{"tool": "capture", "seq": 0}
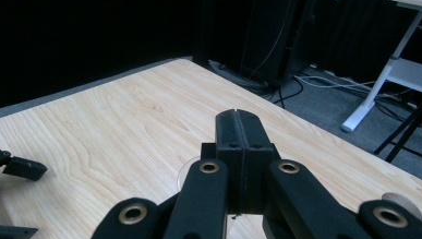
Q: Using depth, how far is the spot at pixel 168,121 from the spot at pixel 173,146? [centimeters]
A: 6.5
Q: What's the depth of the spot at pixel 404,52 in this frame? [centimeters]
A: 155.4
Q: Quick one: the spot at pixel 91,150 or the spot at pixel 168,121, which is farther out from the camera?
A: spot at pixel 168,121
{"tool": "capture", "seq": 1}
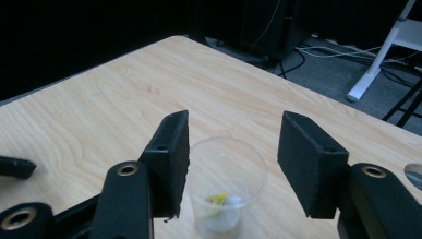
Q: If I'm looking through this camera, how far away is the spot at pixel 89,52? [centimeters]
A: 91.1
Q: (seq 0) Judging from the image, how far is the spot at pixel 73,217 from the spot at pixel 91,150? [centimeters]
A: 10.9
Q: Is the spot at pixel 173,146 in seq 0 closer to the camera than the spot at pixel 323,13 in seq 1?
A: Yes.
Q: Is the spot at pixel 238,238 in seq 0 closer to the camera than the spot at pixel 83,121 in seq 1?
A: Yes.
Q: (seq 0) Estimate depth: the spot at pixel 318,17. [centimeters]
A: 162.1
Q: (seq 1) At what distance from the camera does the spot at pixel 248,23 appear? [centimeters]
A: 149.3
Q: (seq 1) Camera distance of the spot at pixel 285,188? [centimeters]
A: 28.7
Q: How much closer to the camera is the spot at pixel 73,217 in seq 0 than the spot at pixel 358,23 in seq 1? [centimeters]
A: 147.7
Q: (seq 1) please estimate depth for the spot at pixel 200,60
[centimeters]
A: 50.8
